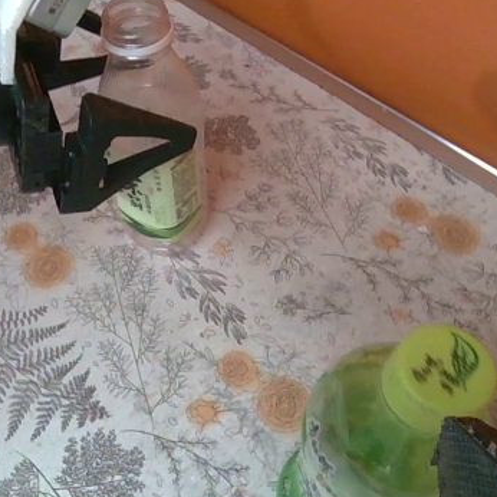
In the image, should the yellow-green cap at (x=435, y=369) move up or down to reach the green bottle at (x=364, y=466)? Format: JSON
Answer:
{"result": "down"}
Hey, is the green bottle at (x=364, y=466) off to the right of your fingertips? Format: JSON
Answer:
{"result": true}
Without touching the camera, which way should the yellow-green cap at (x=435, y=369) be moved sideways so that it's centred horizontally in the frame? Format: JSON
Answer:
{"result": "left"}
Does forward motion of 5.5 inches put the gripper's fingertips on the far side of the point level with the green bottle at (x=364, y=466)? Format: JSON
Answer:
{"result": true}
